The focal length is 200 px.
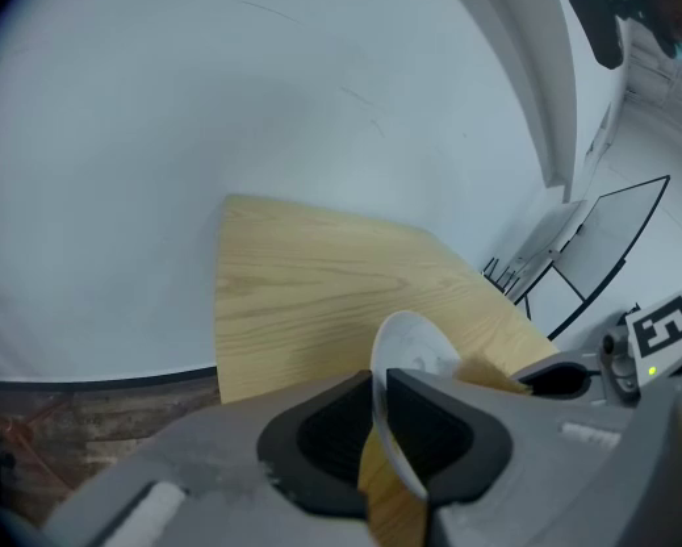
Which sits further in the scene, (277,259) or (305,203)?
(305,203)

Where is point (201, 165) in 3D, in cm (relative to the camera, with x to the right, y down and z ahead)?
(-23.4, -17.3, 27.4)

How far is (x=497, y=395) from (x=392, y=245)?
1.159ft

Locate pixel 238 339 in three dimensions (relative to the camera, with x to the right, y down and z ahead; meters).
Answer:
(-0.085, 0.054, 0.155)

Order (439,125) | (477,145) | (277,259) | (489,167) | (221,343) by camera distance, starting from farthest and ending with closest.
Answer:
(489,167)
(477,145)
(439,125)
(277,259)
(221,343)

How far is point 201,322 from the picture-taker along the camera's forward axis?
468 mm

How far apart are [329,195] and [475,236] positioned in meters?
0.736

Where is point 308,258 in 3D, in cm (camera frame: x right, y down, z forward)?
(-4.4, -2.0, 26.7)

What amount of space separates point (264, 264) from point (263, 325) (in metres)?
0.082

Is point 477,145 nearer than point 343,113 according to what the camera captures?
No

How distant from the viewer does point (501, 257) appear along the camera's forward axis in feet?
3.563

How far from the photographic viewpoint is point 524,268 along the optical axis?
4.371 ft

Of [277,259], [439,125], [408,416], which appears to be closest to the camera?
[408,416]

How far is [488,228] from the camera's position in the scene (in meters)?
0.780

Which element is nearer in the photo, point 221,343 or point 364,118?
point 221,343

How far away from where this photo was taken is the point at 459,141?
0.431m

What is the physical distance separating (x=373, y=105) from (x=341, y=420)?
1.524 ft

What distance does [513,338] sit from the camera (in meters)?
0.270

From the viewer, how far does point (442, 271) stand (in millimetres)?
380

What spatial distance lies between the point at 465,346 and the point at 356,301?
162 millimetres

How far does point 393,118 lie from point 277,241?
13.83 inches

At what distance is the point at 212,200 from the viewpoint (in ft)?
1.051

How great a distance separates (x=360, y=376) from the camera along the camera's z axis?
104 mm
